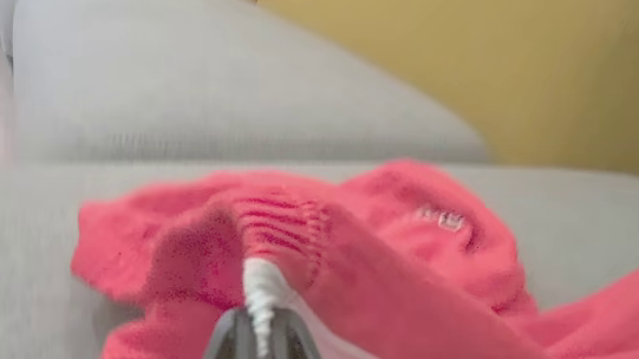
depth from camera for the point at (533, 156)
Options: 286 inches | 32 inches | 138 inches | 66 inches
32 inches
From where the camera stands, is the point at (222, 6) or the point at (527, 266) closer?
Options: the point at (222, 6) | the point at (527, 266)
the point at (527, 266)
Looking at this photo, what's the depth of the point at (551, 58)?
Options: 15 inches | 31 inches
31 inches
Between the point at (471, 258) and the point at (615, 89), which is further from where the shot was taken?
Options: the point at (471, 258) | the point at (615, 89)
the point at (615, 89)
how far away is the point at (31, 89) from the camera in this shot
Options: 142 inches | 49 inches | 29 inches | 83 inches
29 inches
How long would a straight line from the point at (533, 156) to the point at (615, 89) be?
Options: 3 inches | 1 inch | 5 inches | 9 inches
5 inches
